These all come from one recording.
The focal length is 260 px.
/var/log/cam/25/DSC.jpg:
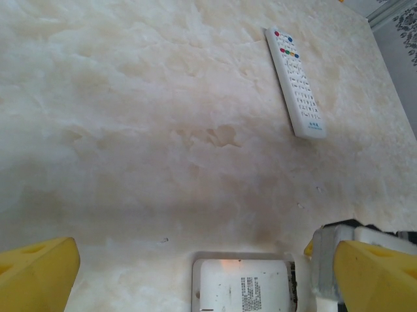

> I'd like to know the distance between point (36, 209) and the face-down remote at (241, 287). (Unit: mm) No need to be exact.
165 millimetres
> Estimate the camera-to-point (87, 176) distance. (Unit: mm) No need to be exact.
192 millimetres
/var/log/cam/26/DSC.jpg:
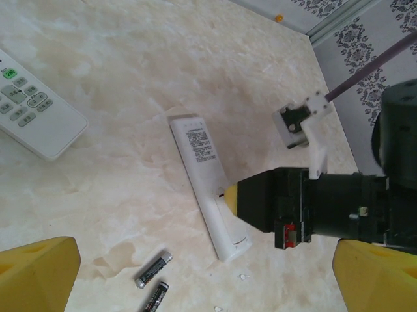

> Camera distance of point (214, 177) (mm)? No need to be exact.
321 millimetres
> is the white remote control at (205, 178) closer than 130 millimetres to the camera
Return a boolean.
false
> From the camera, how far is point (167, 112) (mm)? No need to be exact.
332 millimetres
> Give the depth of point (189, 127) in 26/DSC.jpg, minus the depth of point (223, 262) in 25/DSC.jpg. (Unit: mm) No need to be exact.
117 millimetres
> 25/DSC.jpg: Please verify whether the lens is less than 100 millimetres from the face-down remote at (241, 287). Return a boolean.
false
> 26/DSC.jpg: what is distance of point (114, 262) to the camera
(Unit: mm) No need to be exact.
239 millimetres
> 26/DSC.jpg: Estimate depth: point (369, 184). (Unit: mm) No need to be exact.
200 millimetres
